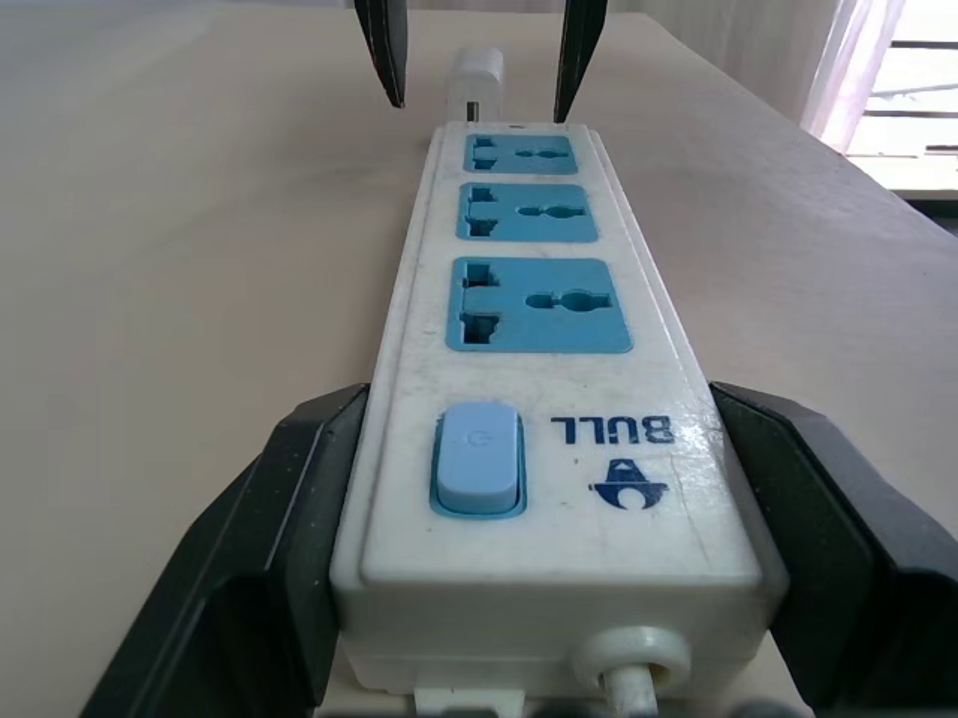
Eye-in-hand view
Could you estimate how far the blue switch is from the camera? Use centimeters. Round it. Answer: 8
